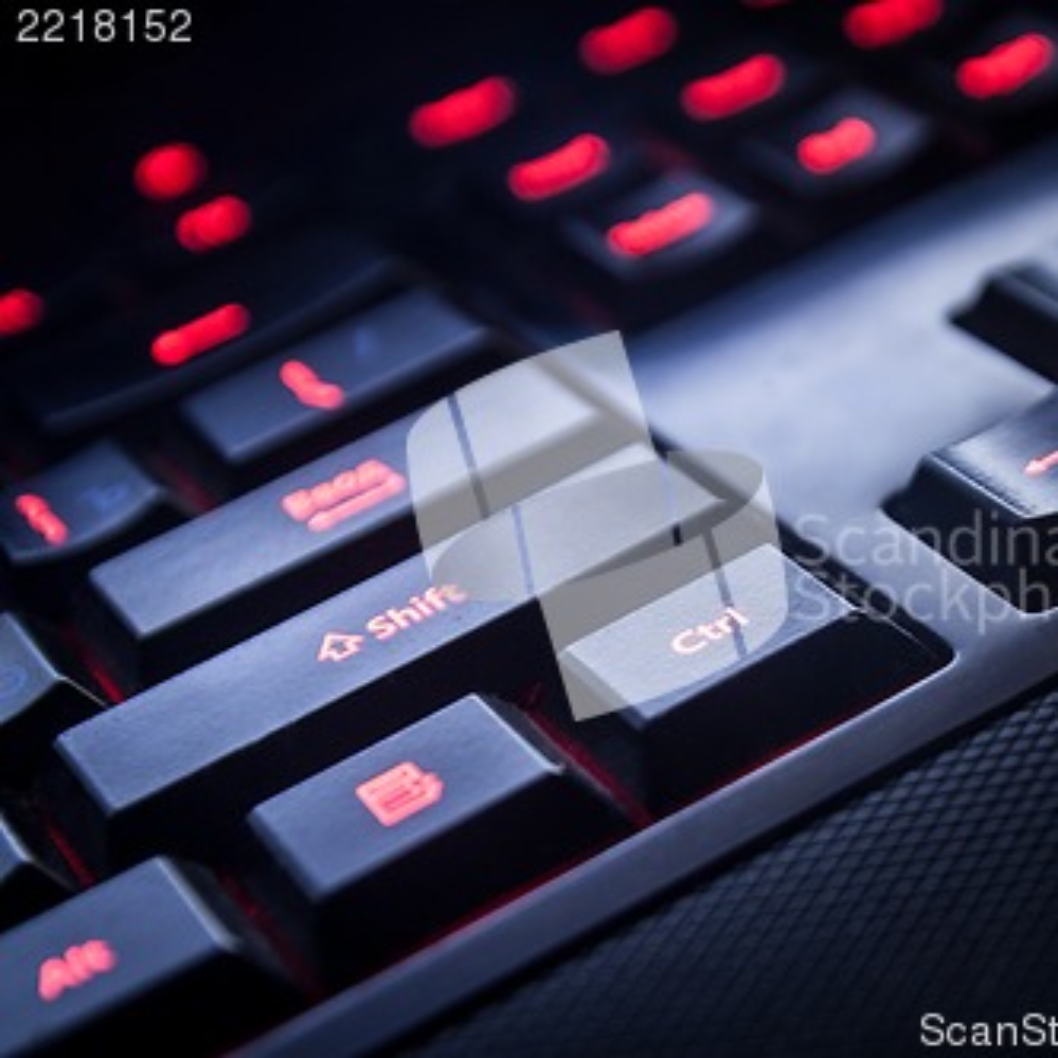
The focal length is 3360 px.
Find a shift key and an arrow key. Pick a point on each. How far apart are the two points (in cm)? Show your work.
Shift key: at (300, 703), depth ≈ 20.3 cm
Arrow key: at (1050, 500), depth ≈ 20.9 cm
Offset across the image ≈ 4.7 cm
Depth offset = 20.9 − 20.3 = 0.6 cm
Distance = √(offset across the image² + depth offset²) = √(4.7² + 0.6²) = 4.7 cm
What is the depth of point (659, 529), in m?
0.21
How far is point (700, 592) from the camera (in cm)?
20.5
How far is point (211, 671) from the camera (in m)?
0.21
